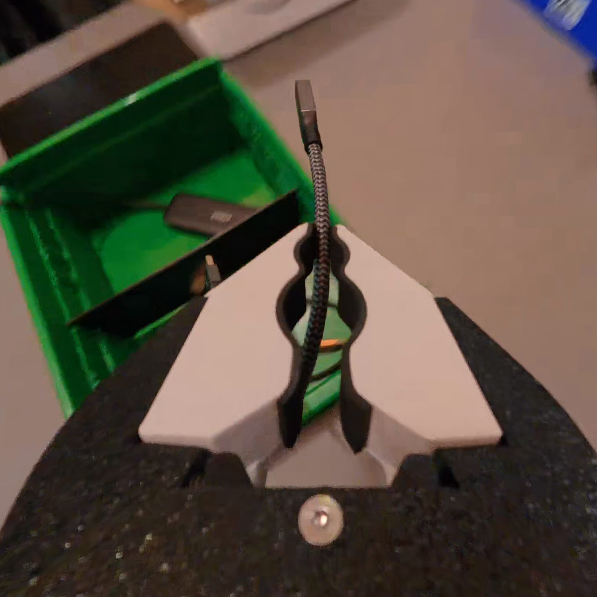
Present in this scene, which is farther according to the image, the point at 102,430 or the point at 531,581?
the point at 102,430

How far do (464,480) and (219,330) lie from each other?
57 mm

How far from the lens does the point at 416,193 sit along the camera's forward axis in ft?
1.190

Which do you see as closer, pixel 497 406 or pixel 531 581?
pixel 531 581

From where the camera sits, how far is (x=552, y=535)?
0.173 feet

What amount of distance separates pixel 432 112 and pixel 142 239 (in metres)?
0.342

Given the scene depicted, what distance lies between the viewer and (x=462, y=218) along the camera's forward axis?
0.350 meters

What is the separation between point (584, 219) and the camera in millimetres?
331

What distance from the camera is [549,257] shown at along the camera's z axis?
12.92 inches

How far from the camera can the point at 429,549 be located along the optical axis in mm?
49

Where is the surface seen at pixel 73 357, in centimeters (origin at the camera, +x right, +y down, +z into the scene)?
(-15.5, 3.8, 27.4)

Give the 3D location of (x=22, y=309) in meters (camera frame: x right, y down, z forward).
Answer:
(-0.270, 0.007, 0.388)

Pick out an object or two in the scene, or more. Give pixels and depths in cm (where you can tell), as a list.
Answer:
- black braided usb cable (320,208)
- green bin (41,255): 30.7 cm
- black divider (184,279): 31.8 cm

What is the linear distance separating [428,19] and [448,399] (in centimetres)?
52.2

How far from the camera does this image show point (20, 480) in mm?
344

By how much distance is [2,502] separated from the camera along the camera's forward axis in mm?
342

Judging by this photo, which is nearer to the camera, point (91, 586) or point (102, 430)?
point (91, 586)
